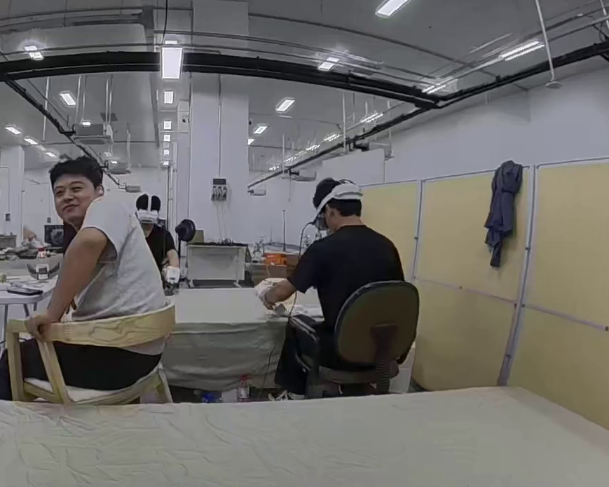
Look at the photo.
In camera coordinates, the spot at x=17, y=135 has a depth of 21.7 ft.
From where the picture was taken, the spot at x=305, y=280 is about 6.0 ft away.
The spot at x=212, y=124 is at a depth of 21.4 ft.
The distance between the camera and the spot at x=301, y=9 comes out to 22.6 ft.
Between the spot at x=505, y=335 and the spot at x=42, y=73, the one closer to the camera is the spot at x=505, y=335.
The spot at x=423, y=339 is at a depth of 8.3 ft.
The segment joining the spot at x=423, y=339 and the spot at x=505, y=335 has a length of 2.3 ft.
